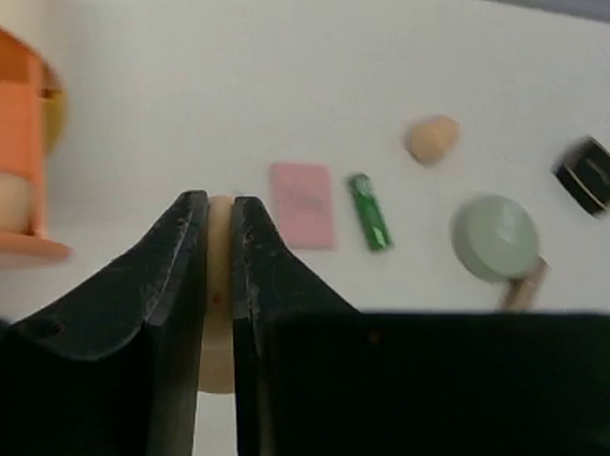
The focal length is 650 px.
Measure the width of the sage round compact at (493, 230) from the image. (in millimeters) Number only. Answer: 79
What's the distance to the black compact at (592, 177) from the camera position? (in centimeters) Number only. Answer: 65.7
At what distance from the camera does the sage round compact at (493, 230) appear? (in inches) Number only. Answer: 22.8
